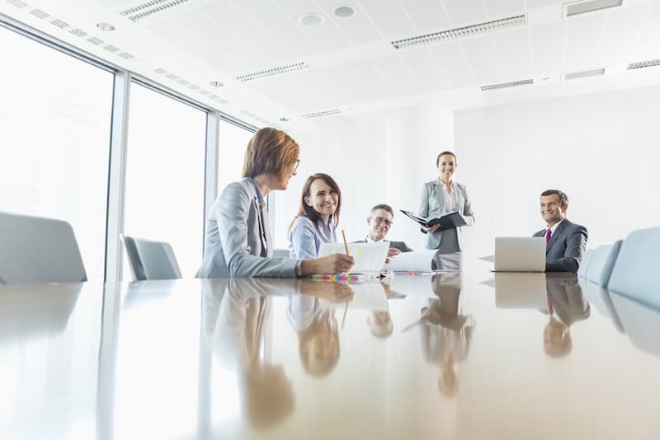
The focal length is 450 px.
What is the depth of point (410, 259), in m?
1.96
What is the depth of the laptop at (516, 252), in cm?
223.2
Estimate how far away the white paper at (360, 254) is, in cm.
161.5
